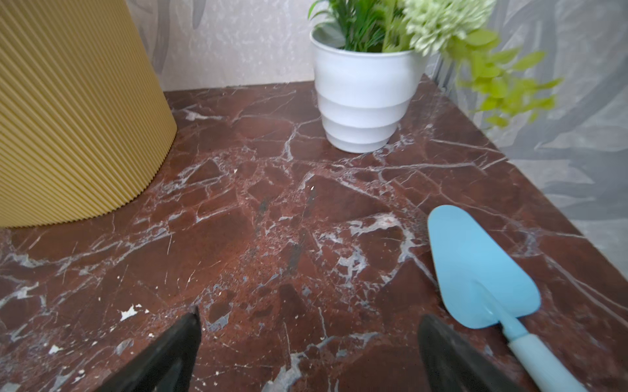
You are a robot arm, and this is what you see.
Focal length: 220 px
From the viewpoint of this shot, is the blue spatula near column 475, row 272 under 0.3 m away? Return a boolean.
true

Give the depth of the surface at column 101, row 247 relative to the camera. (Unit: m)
0.218 m

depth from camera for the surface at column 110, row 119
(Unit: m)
0.215 m

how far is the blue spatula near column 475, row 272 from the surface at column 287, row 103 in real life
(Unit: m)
0.341 m

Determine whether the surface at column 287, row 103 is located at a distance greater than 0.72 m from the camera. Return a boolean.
false

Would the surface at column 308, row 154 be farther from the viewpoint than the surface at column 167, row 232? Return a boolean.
true

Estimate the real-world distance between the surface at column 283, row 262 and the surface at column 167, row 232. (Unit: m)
0.126 m

